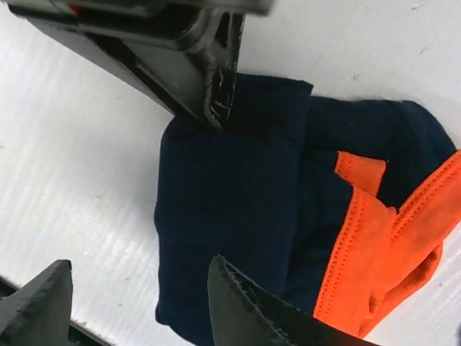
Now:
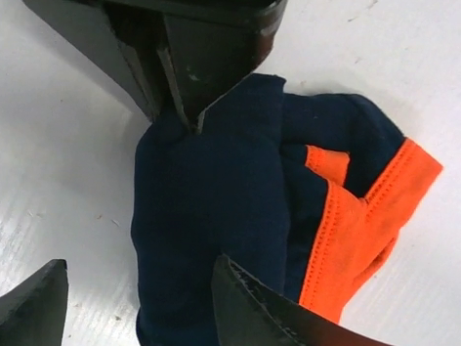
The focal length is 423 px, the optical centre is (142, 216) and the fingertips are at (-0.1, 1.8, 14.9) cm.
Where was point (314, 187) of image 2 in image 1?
[339, 192]
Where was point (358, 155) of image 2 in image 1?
[398, 164]
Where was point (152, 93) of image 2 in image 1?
[159, 96]
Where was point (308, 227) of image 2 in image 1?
[329, 231]
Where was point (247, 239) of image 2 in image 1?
[253, 239]
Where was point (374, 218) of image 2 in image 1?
[408, 231]
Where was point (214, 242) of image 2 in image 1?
[223, 238]
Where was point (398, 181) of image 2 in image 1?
[436, 195]
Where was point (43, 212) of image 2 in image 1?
[100, 194]
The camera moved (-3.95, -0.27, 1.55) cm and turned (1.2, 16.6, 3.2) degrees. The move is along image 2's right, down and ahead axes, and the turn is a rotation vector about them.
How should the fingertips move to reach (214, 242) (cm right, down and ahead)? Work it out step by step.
Same point in image 1: (223, 238)
Lens distortion: small
Corrected for the turn = (223, 238) rotated by (-1.2, -16.6, -3.2) degrees = (101, 246)
Shift in x = 101 - 214 = -113 px
Pixels from centre = 101 - 142 = -41 px
Depth = (focal length * move right - pixels from centre * move ahead) / shift = (423 * (-3.95) - (-41) * 1.55) / (-113) = (-1670.85 - (-63.55)) / (-113) = -1607.3 / (-113) = 14.2 cm
Right of the camera = (x - centre x) * depth / focal length = (214 - 142) * 14.2 / 423 = 2.4 cm
Down from the camera = (y - centre y) * depth / focal length = (242 - 216) * 14.2 / 423 = 0.9 cm
Offset = (right, down, depth) - fingertips = (2.4, 0.9, 14.2) - (-0.1, 1.8, 14.9) = (2.5, -0.9, -0.7) cm
Between the fingers? maybe
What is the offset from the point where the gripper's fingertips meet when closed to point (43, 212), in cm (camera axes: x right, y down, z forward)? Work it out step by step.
Same point in image 1: (100, 194)
Lens distortion: small
Corrected for the turn = (100, 194) rotated by (-1.2, -16.6, -3.2) degrees = (-32, 208)
Shift in x = -32 - 43 = -75 px
Pixels from centre = -32 - 142 = -174 px
Depth = (focal length * move right - pixels from centre * move ahead) / shift = (423 * (-3.95) - (-174) * 1.55) / (-75) = (-1670.85 - (-269.7)) / (-75) = -1401.15 / (-75) = 18.7 cm
Right of the camera = (x - centre x) * depth / focal length = (43 - 142) * 18.7 / 423 = -4.4 cm
Down from the camera = (y - centre y) * depth / focal length = (212 - 216) * 18.7 / 423 = -0.2 cm
Offset = (right, down, depth) - fingertips = (-4.4, -0.2, 18.7) - (-0.1, 1.8, 14.9) = (-4.3, -2.0, 3.8) cm
Between the fingers? no
